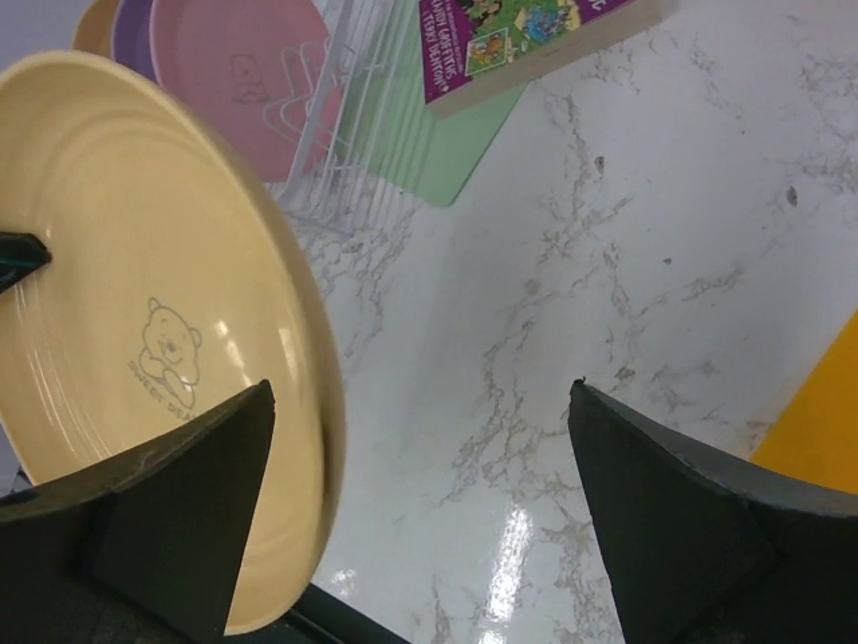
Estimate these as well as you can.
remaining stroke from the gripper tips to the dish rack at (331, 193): 14.9 inches
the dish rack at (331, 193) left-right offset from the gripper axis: 3.7 inches to the left
